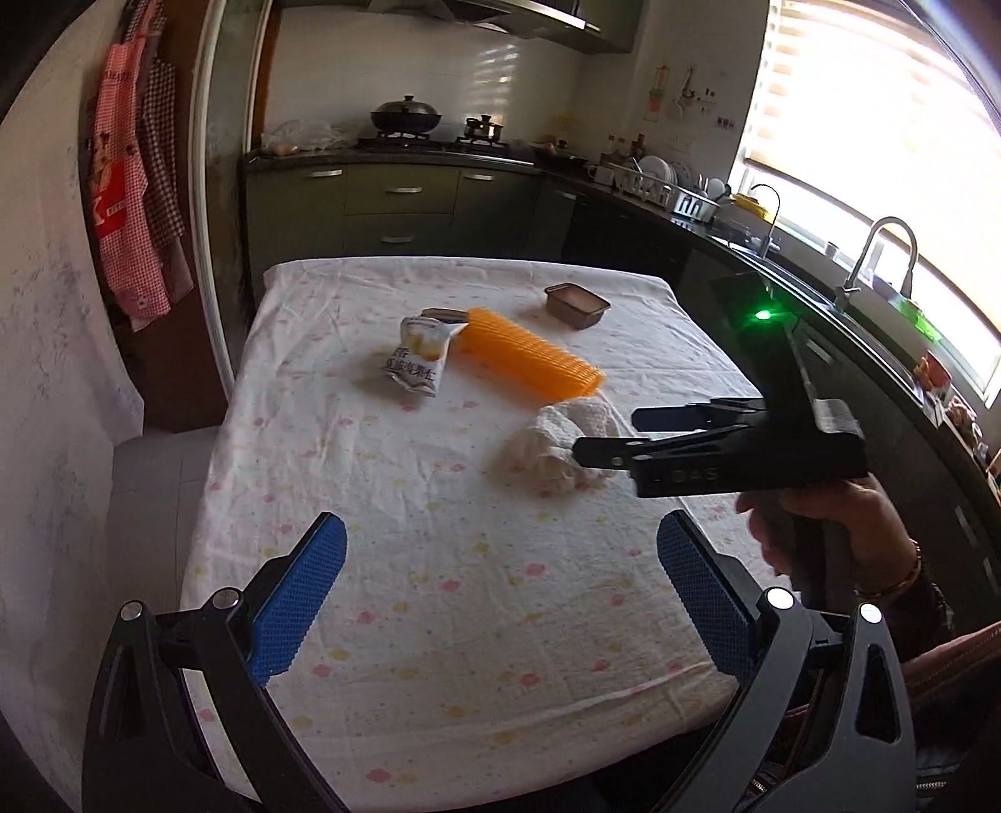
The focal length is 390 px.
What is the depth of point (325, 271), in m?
0.407
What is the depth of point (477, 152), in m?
1.469
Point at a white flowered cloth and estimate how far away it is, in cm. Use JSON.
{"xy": [502, 639], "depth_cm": 17.4}
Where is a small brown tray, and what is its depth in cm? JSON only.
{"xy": [571, 303], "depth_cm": 44.4}
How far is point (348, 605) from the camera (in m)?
0.171
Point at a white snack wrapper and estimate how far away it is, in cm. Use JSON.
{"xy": [415, 365], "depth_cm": 29.6}
